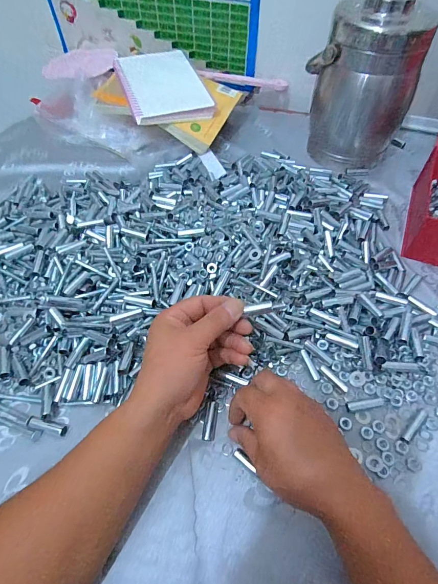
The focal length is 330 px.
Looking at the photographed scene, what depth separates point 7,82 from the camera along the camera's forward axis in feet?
3.957

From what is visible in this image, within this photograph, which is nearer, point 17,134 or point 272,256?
point 272,256

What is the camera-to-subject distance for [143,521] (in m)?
0.307

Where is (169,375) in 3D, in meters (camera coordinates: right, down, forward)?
(-0.042, 0.072, 0.285)

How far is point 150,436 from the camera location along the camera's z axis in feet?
0.913

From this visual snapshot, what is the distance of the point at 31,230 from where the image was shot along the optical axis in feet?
1.667

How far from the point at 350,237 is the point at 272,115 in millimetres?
388

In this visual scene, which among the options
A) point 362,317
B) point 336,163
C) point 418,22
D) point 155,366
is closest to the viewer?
point 155,366

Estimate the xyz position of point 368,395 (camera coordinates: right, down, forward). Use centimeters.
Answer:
(16.8, 11.6, 36.7)

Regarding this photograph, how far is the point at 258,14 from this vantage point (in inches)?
25.49

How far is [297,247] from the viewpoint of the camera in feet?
1.492

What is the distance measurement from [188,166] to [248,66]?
0.299 m

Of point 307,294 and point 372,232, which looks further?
point 372,232

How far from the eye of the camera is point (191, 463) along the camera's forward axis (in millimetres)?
335

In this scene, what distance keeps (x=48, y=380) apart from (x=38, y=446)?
71mm

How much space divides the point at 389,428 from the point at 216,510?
0.650ft

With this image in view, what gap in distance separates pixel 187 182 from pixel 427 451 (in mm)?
497

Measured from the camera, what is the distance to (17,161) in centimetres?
65.6

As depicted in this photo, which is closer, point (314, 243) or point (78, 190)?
point (314, 243)

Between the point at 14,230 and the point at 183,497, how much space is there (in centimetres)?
45.2

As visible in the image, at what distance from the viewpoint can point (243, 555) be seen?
292mm

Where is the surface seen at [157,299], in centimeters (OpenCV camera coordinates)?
(-7.6, 0.9, 41.4)

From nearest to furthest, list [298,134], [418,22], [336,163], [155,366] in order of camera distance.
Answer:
[155,366] < [418,22] < [336,163] < [298,134]
